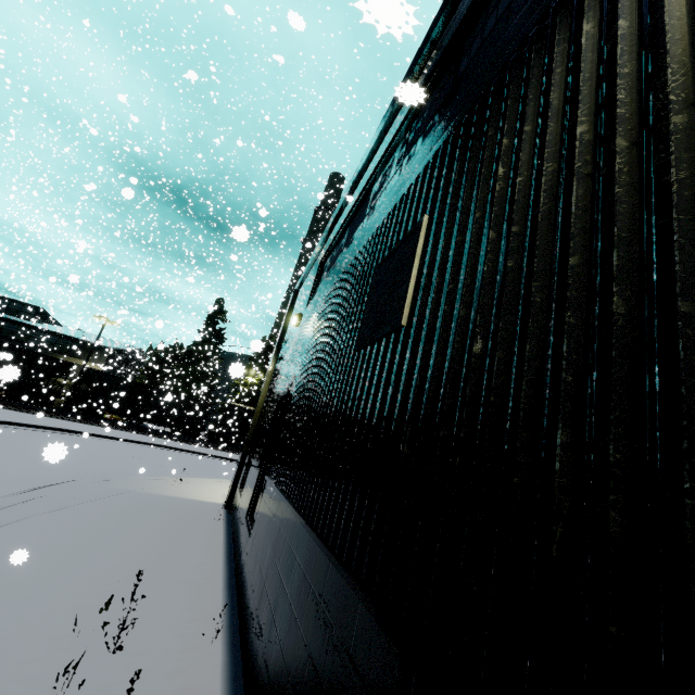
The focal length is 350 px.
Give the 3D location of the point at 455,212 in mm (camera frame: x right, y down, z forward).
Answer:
(746, -933, 2398)

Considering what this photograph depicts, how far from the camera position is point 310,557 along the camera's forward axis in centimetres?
289

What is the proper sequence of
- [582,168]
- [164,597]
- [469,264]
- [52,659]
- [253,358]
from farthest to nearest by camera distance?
[253,358]
[164,597]
[52,659]
[469,264]
[582,168]

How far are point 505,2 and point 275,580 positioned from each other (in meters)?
6.04

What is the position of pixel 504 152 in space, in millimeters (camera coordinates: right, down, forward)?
(918, -1140, 2033)

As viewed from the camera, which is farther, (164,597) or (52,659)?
(164,597)

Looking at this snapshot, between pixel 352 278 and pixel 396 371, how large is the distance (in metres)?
2.68

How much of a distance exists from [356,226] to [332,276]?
1.12 metres

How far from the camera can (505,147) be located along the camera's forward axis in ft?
6.70

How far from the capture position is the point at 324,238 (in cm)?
946

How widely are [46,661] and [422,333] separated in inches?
176

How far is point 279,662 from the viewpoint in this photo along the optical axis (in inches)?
109

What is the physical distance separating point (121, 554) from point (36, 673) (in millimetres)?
3007

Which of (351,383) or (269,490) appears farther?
(269,490)

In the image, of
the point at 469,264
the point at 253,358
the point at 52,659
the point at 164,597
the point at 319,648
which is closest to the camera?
the point at 469,264

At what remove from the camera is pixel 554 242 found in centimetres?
142

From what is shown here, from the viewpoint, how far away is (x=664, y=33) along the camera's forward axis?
124 centimetres

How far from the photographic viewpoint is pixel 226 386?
5259cm

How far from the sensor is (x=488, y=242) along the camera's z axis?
6.19 feet

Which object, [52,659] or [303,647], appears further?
[52,659]

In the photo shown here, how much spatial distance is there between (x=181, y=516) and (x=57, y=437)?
14498 millimetres

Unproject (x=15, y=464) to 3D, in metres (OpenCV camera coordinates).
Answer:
(-10.26, 3.61, 10.74)

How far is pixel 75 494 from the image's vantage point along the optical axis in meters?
8.30
